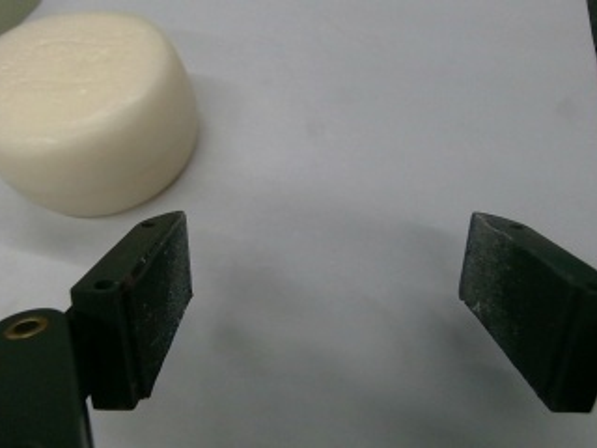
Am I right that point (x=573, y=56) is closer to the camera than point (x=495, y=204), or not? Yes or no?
no

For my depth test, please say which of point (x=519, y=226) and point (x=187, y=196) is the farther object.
point (x=187, y=196)

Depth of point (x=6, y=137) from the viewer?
10.5 centimeters

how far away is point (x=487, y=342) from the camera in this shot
11.2 centimeters

